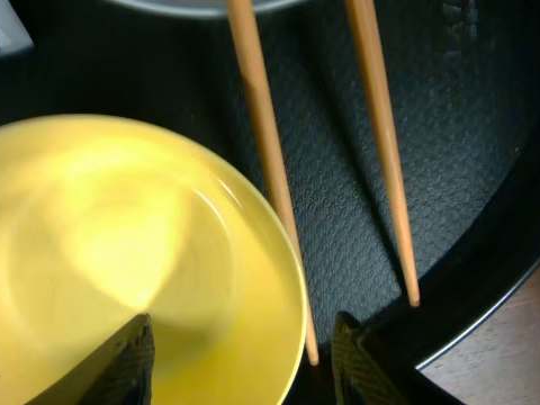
gripper advance to level with the round black tray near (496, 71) ... 9.2 centimeters
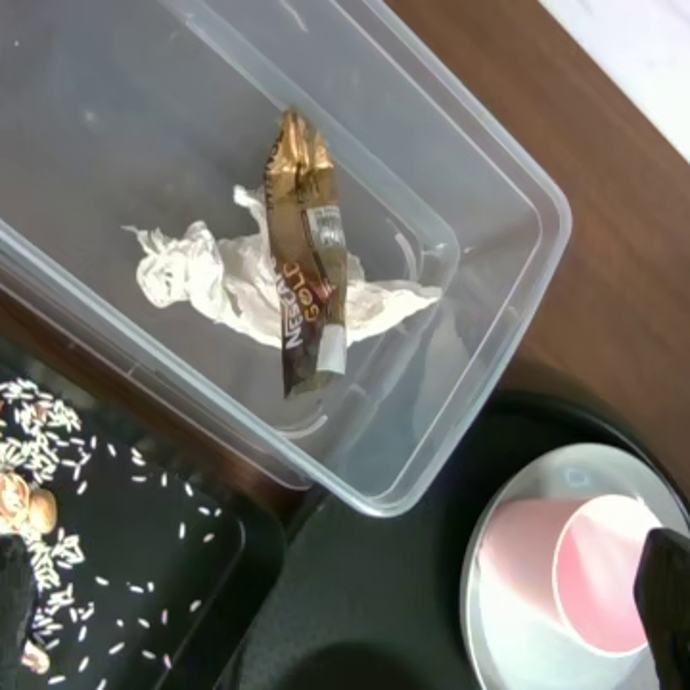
gripper advance to level with the tray near (183, 545) ... 16.5 centimeters
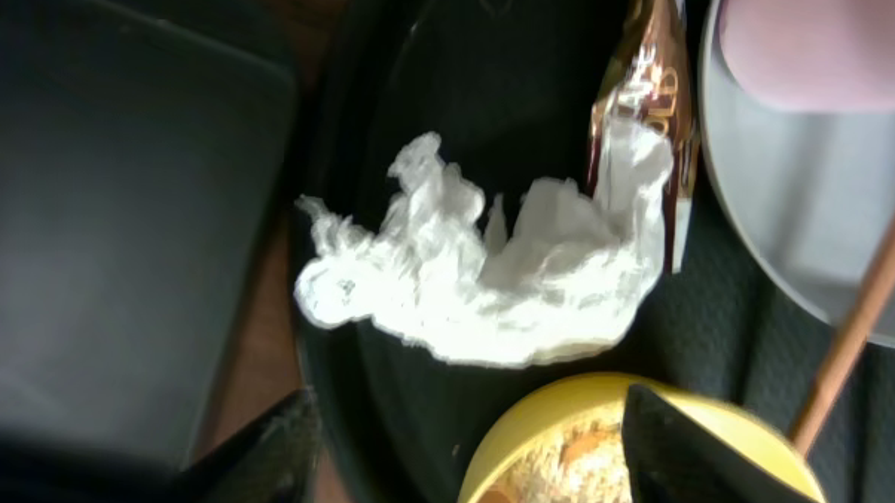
gripper advance to level with the round black tray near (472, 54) ... 10.4 centimeters
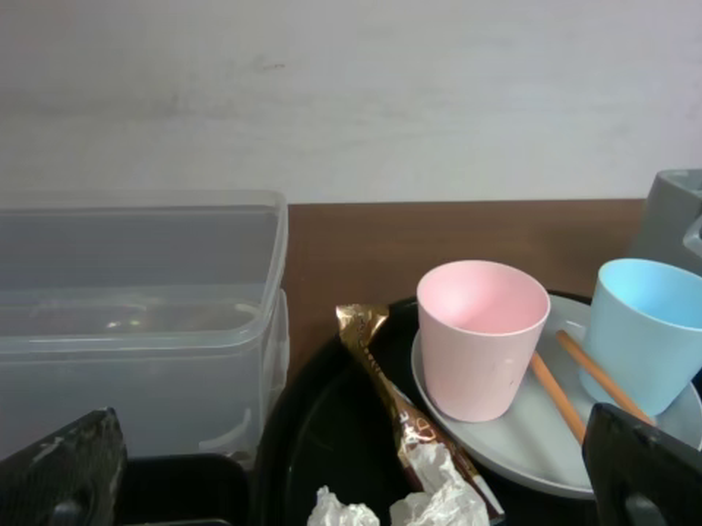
gripper advance to level with the round black tray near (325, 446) ... 14.3 centimeters
